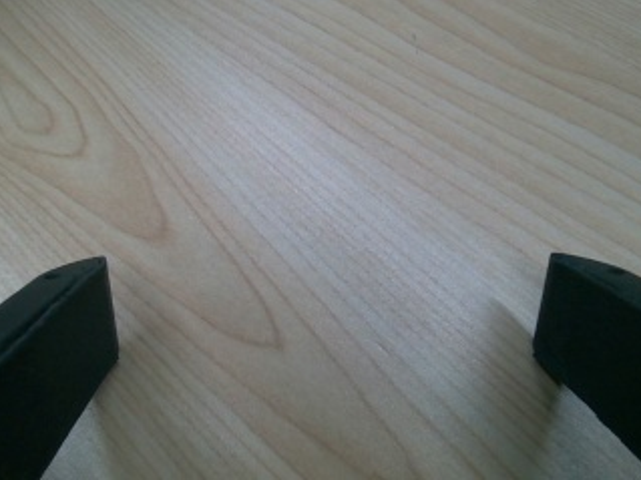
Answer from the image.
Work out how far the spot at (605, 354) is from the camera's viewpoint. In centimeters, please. About 7.2 cm.
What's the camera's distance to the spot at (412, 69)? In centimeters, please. About 14.0 cm.
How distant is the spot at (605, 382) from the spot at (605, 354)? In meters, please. About 0.005 m.
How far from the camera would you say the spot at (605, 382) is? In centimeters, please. About 7.2 cm.
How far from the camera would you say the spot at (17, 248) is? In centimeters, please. About 10.3 cm.
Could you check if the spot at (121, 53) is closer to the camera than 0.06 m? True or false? False.
